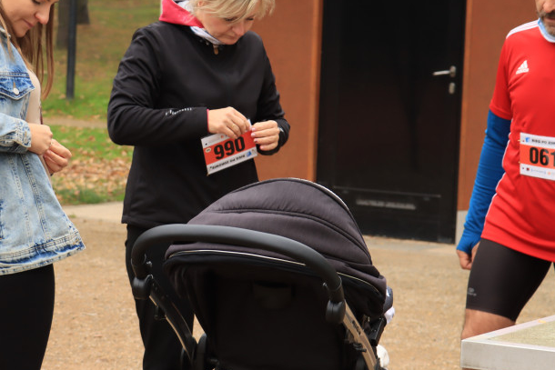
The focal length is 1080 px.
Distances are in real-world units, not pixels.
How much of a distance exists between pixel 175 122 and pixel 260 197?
787mm

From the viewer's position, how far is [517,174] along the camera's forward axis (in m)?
3.79

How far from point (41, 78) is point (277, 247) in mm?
1045

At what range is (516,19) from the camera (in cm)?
892

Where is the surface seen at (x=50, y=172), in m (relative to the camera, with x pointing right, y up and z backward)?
(-0.66, 0.04, -3.12)

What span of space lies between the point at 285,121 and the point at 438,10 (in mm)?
5505

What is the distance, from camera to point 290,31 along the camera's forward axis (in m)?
9.77

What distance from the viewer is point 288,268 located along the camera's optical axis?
262 cm

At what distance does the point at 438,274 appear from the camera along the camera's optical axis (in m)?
8.12

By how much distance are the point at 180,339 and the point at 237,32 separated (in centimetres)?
120

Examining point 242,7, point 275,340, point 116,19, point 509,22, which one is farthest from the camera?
point 116,19

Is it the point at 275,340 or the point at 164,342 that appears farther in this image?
the point at 164,342

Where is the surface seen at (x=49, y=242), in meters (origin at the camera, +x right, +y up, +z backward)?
(-0.62, -0.16, -2.95)

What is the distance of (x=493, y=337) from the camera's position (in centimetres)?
251

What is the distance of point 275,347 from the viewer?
288cm

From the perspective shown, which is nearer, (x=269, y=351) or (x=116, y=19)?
(x=269, y=351)

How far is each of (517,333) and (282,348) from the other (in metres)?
0.63

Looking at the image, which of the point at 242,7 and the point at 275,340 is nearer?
the point at 275,340

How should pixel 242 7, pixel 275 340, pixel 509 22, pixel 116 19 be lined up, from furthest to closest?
pixel 116 19, pixel 509 22, pixel 242 7, pixel 275 340

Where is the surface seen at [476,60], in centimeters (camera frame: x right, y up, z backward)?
(166, 104, -905)

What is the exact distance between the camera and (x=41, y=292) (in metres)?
2.95

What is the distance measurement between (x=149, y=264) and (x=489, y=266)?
142 cm

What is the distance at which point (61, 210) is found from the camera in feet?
10.2
